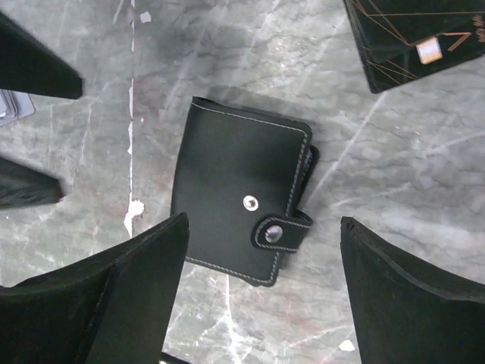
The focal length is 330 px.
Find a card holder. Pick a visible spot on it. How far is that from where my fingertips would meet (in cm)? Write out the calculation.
Where the fingertips would meet: at (262, 221), depth ≈ 14.9 cm
Card holder: at (248, 157), depth ≈ 18.3 cm
Ahead = object depth - fingertip depth = 18.3 - 14.9 = 3.4 cm
Right of the fingertips ≈ -0.9 cm
Down from the fingertips ≈ -3.1 cm
Distance = √(ahead² + right² + down²) = √(3.4² + (-0.9)² + (-3.1)²) = 4.7 cm
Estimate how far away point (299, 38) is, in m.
0.172
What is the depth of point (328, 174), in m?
0.190
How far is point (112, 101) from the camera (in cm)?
21.5
